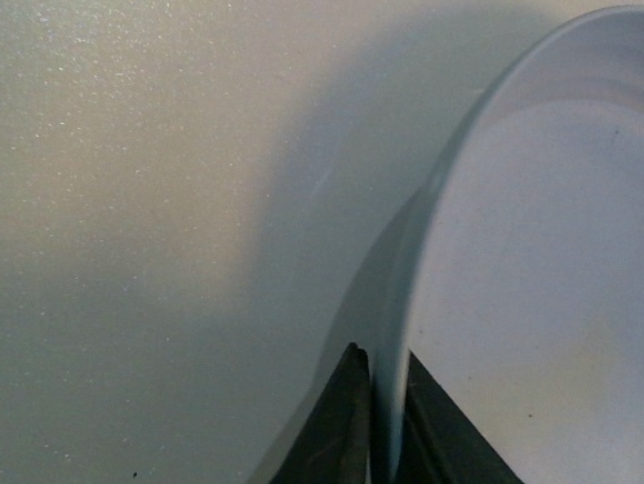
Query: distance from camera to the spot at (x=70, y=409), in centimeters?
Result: 9.0 cm
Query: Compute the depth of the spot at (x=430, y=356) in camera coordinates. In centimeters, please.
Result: 11.1 cm
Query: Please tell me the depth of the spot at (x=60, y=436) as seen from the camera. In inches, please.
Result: 3.5 in
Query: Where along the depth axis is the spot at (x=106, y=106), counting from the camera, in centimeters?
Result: 9.6 cm
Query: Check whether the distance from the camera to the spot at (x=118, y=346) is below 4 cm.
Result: no
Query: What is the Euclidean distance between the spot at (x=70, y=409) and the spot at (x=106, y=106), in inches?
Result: 2.2 in
